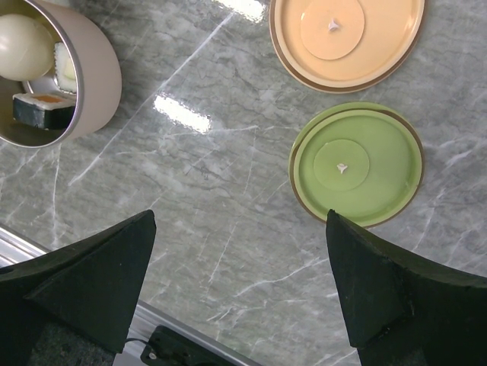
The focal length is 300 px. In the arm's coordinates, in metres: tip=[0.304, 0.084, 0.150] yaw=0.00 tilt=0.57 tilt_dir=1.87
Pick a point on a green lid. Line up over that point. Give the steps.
Green lid: at (355, 164)
Going straight down, the gripper lands at: (273, 152)
Offset right in the image ≈ 0.073 m
Offset up in the image ≈ -0.004 m
Image right, in the arm's axes = (cos(yaw), sin(yaw)) = (cos(0.00), sin(0.00)) = (1.000, 0.000)
Image up, in the arm's axes = (-sin(yaw), cos(yaw)) = (0.000, 1.000)
Move = offset right × image right + offset up × image up = 0.073 × (1.000, 0.000) + (-0.004) × (0.000, 1.000) = (0.073, -0.004) m
Target = tip + move = (0.304, 0.084) + (0.073, -0.004) = (0.377, 0.080) m
Distance to move = √(0.073² + (-0.004)²) = 0.073 m
Lined up already (within 0.02 m)? 0.073 ≥ 0.02, so no
